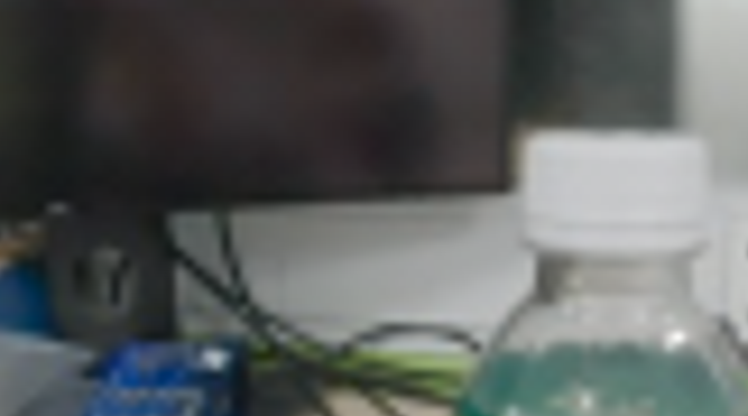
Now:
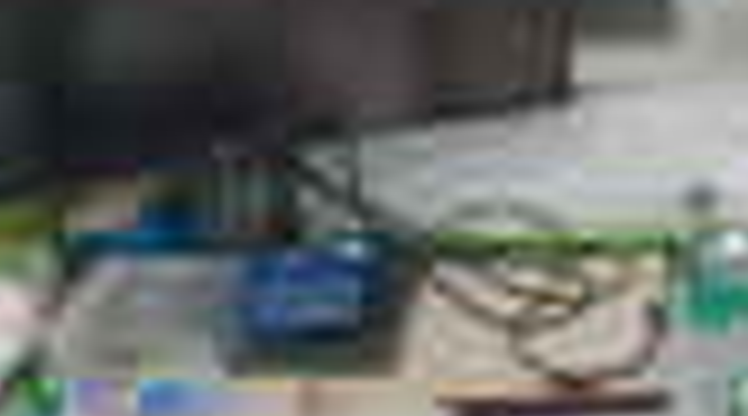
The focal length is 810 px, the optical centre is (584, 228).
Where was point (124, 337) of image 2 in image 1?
out of view
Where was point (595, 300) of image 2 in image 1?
out of view
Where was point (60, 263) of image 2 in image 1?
out of view
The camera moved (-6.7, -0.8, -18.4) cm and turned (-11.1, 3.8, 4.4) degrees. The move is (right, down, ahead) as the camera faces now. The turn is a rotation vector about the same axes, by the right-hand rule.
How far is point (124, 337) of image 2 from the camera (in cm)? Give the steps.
Match in image 1: out of view, so can't triangulate
Depth ≈ 51.4 cm
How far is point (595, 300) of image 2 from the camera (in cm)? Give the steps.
Match in image 1: out of view, so can't triangulate
Depth ≈ 65.5 cm
